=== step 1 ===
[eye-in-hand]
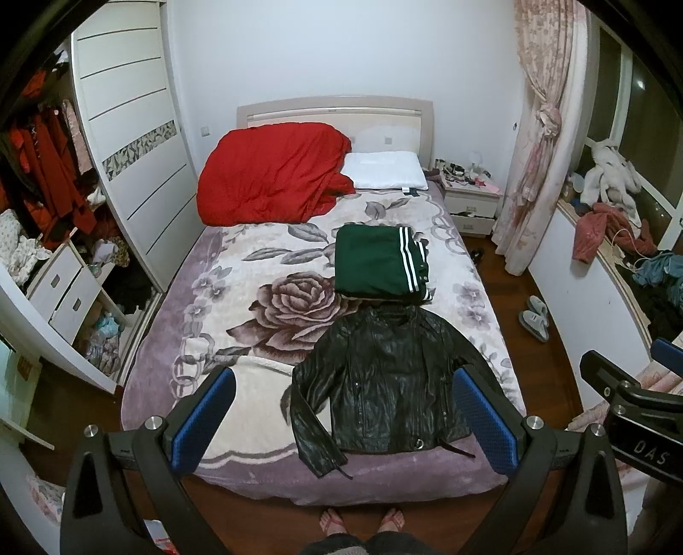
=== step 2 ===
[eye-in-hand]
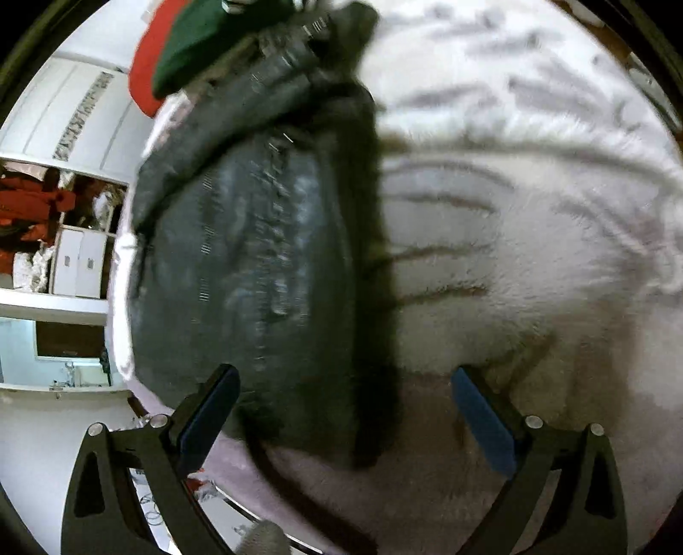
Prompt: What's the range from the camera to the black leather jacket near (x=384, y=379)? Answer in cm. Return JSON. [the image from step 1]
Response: {"answer_cm": 73.3}

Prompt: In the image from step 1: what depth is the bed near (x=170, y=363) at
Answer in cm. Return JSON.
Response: {"answer_cm": 81.7}

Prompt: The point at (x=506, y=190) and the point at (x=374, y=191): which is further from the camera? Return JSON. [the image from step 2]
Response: {"answer": "point at (x=374, y=191)"}

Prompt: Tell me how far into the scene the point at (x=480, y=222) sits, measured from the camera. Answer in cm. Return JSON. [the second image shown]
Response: {"answer_cm": 13.3}

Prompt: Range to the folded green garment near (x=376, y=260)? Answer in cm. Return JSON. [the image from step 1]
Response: {"answer_cm": 91.3}

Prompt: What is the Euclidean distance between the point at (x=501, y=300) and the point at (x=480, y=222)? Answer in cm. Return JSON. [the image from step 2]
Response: {"answer_cm": 4.6}

